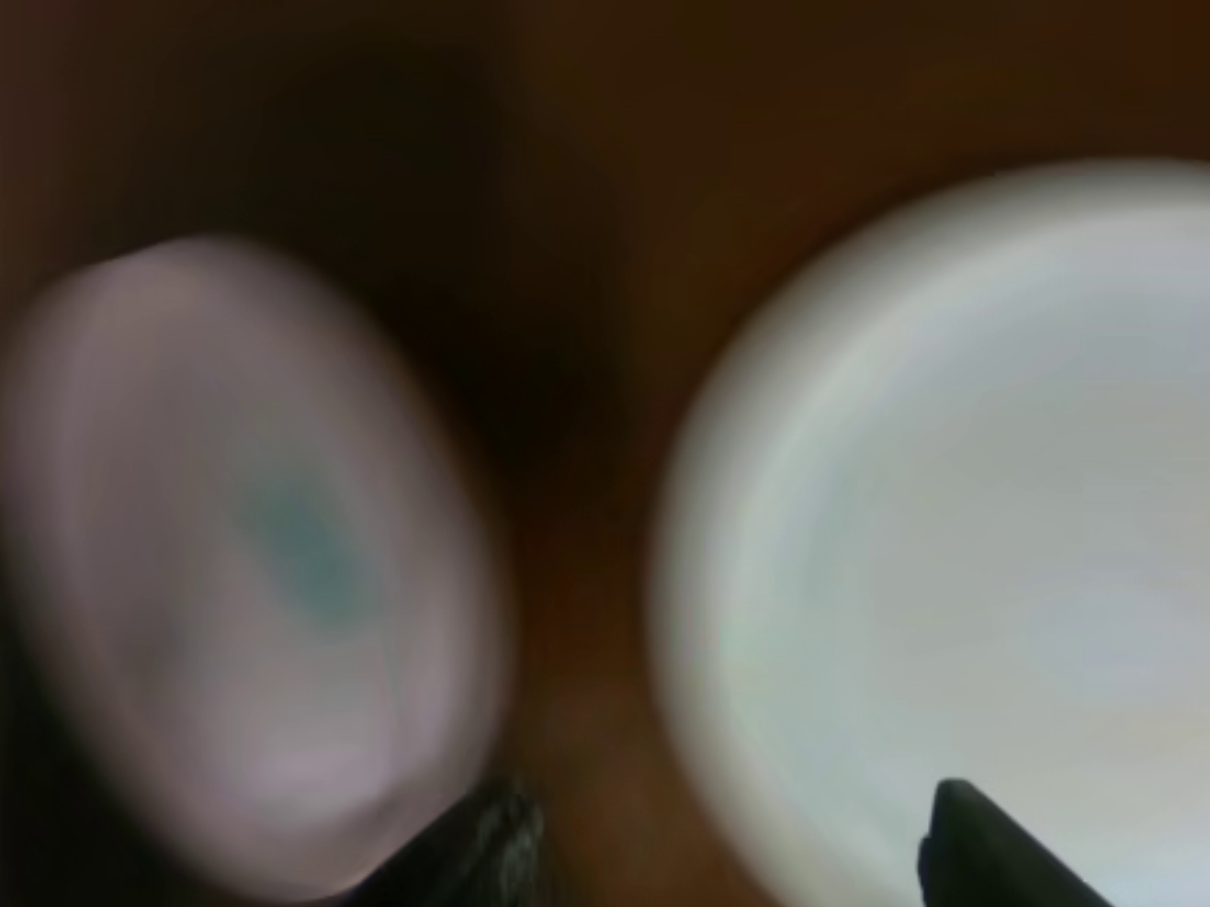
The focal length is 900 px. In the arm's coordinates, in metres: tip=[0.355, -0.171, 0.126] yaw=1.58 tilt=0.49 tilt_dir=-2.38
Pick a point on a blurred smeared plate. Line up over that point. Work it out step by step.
Blurred smeared plate: at (249, 552)
Going straight down, the gripper lands at: (910, 596)
Gap right in the image ~ -0.216 m
Gap up in the image ~ -0.001 m
Image right, in the arm's axes = (cos(yaw), sin(yaw)) = (cos(1.58), sin(1.58)) = (-0.009, 1.000)
Image up, in the arm's axes = (-sin(yaw), cos(yaw)) = (-1.000, -0.009)
Move = gap right * image right + gap up * image up = -0.216 * (-0.009, 1.000) + (-0.001) * (-1.000, -0.009) = (0.003, -0.216) m
Goal = tip + move = (0.355, -0.171) + (0.003, -0.216) = (0.358, -0.387) m
Distance to move = sqrt(0.003**2 + (-0.216)**2) = 0.216 m
Lined up before moving (within 0.02 m)? 0.216 >= 0.02, so no
